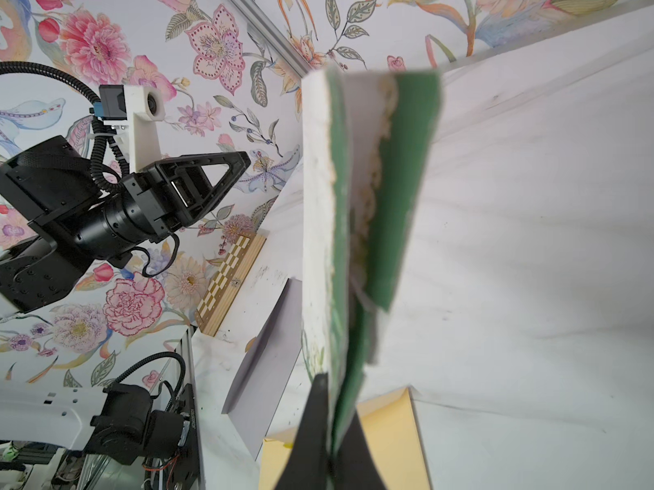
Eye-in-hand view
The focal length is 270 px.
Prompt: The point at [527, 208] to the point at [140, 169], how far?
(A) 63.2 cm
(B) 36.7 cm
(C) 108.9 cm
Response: B

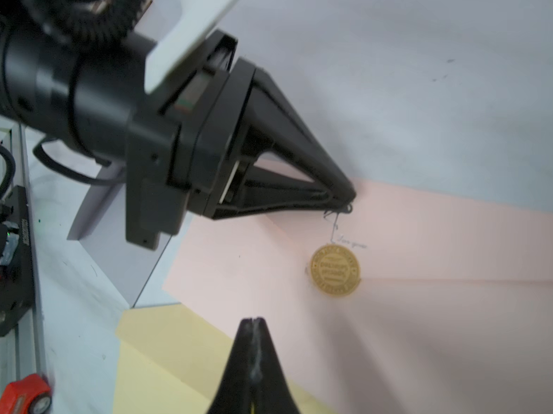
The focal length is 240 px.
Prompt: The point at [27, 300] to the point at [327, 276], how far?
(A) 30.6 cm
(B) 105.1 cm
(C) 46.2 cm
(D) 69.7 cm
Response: A

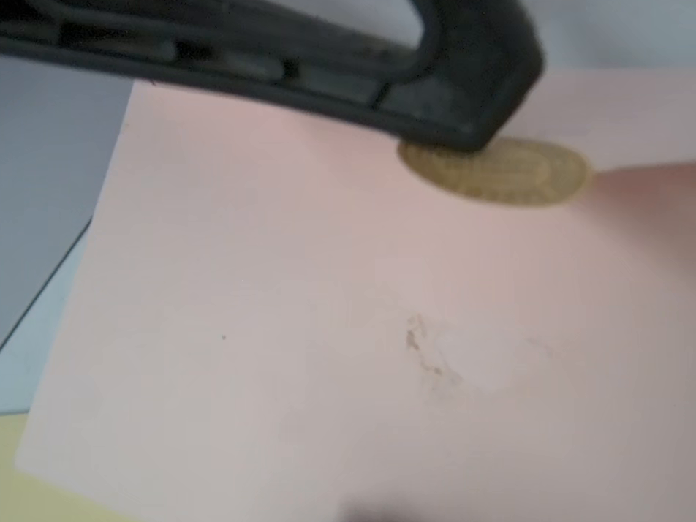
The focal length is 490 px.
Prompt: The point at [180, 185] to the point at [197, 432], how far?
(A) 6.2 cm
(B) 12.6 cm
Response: A

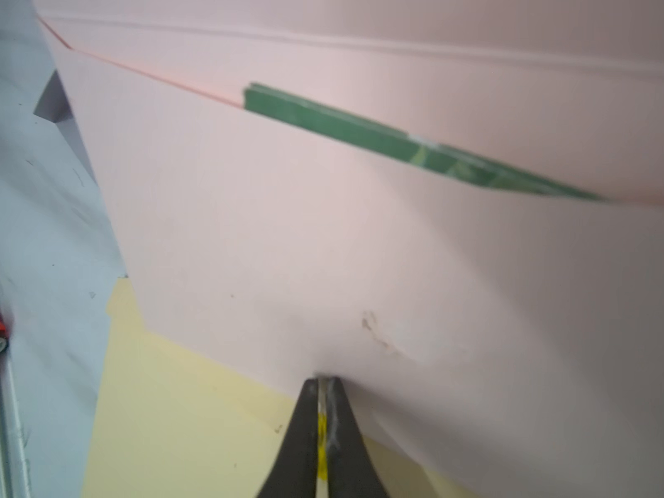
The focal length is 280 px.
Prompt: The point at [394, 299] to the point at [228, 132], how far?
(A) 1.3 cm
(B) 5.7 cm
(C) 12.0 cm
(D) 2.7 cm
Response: B

